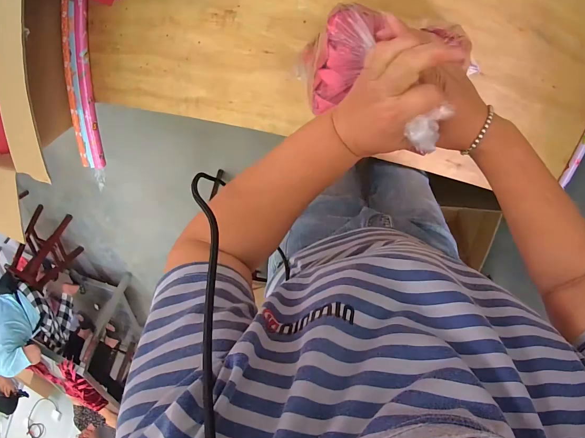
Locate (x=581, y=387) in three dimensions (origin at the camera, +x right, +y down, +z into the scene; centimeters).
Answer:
(17.5, 11.2, 12.2)

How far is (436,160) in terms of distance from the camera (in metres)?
0.670

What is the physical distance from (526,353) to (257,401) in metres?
0.171

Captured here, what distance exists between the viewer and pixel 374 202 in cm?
69.1

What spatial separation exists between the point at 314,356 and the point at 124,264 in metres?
2.063

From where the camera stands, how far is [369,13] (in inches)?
11.23

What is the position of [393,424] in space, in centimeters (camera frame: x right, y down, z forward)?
(4.4, 10.2, 12.9)

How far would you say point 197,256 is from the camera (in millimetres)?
320

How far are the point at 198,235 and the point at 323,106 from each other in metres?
0.201

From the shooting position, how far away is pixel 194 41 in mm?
576

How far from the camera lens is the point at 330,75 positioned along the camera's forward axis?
0.336 m

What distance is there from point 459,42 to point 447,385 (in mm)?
334

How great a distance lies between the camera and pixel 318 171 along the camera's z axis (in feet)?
1.000

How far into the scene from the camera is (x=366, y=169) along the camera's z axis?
2.390 ft

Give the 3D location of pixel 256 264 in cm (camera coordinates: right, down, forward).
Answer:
(-3.8, 4.7, 33.5)

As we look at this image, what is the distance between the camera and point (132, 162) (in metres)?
1.419
